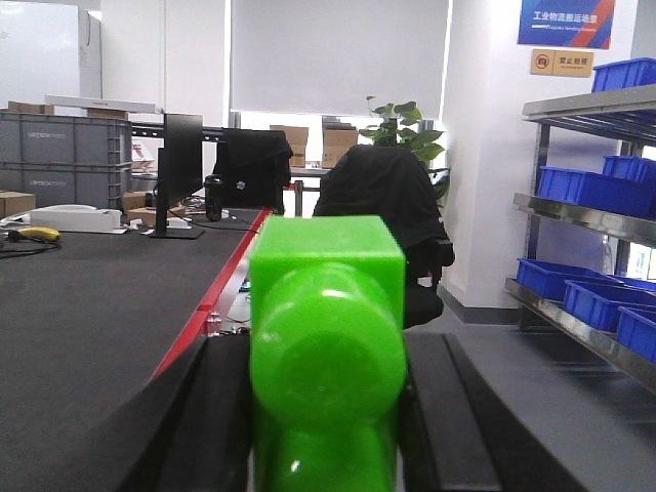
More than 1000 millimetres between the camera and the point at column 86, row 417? No
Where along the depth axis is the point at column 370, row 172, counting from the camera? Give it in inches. 96.3
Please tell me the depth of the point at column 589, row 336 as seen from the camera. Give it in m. 2.181
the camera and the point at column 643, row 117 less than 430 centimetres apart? Yes
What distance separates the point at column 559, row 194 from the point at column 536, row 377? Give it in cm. 87.9
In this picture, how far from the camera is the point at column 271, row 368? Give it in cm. 8.6
